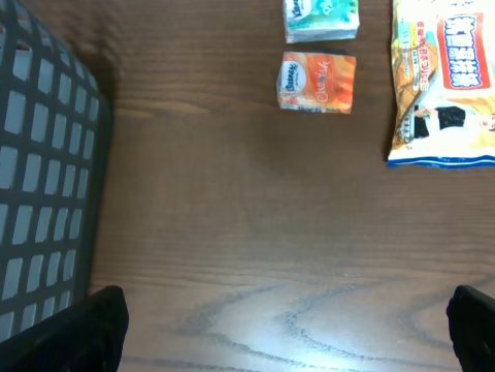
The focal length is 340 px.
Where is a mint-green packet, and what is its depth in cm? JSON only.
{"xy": [319, 20], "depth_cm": 32.9}
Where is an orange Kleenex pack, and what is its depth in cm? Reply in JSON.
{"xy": [317, 73], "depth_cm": 32.5}
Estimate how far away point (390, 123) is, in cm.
34.4
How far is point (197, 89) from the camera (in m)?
0.358
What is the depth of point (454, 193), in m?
0.333
